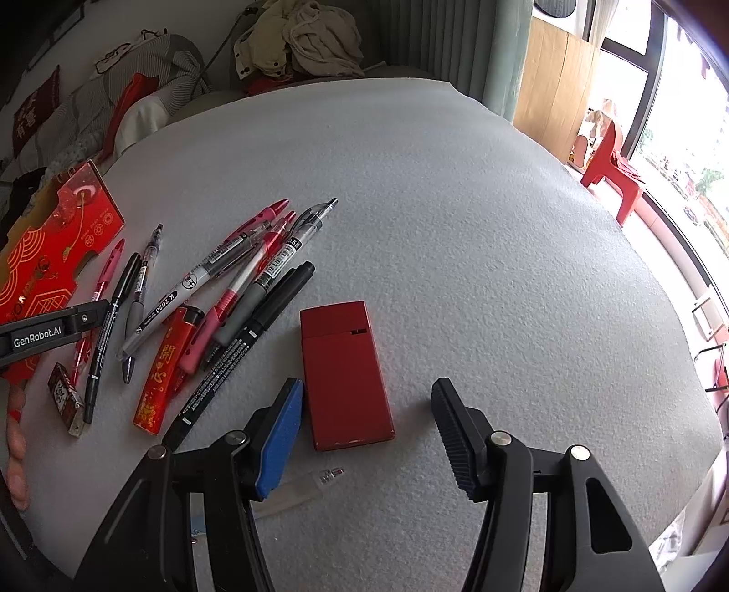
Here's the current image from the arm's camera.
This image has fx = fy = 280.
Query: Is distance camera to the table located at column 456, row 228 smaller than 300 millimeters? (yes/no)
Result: yes
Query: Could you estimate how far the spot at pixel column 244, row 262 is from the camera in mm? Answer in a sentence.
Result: By my estimate, the spot at pixel column 244, row 262 is 172 millimeters from the camera.
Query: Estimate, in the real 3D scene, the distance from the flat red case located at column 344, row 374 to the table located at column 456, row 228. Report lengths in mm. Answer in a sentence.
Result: The straight-line distance between the flat red case located at column 344, row 374 and the table located at column 456, row 228 is 131 millimeters.
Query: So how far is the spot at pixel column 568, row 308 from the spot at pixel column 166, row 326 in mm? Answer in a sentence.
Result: The Euclidean distance from the spot at pixel column 568, row 308 to the spot at pixel column 166, row 326 measures 260 millimeters.
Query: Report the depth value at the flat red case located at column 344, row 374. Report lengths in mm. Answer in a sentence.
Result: From the viewpoint of this photo, the flat red case located at column 344, row 374 is 121 millimeters away.
